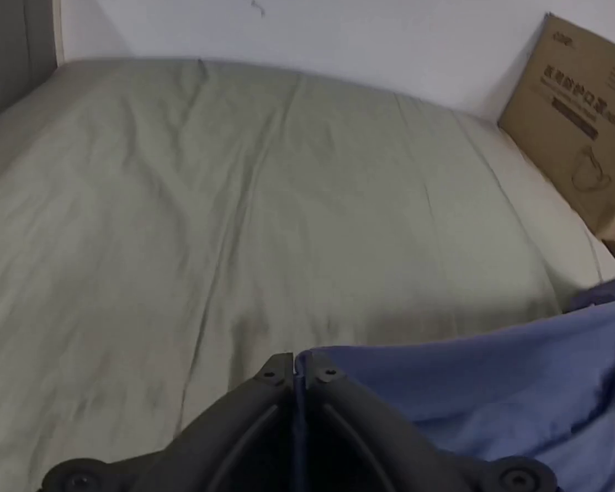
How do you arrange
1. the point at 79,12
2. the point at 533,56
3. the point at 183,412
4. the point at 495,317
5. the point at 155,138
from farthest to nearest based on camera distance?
1. the point at 533,56
2. the point at 79,12
3. the point at 155,138
4. the point at 495,317
5. the point at 183,412

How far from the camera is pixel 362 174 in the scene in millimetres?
480

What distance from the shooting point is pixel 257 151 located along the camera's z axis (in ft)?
1.505

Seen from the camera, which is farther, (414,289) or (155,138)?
(155,138)

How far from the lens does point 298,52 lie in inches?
30.59

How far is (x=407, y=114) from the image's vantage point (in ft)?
2.450

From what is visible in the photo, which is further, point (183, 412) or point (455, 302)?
point (455, 302)

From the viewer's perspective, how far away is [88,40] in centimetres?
62.4

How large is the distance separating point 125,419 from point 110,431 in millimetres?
16

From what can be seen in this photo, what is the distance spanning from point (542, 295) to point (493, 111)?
88.3 centimetres

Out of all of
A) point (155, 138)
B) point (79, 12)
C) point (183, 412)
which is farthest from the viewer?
point (79, 12)

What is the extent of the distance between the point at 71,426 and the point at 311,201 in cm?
35.9

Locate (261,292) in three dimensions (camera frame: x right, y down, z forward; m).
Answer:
(-0.044, 0.045, 0.298)

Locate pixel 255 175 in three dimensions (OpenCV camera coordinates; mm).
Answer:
(-71, -96, 416)

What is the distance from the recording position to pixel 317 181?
0.441 metres

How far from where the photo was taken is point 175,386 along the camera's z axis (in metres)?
0.220

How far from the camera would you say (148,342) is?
0.778 ft

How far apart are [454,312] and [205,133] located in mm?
441

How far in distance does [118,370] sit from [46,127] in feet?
1.549

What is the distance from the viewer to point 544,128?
79.0cm

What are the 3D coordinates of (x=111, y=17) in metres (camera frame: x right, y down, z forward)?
(-0.538, -0.624, 0.595)

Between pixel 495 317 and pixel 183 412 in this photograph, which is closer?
pixel 183 412

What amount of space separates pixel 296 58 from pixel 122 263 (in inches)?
30.25
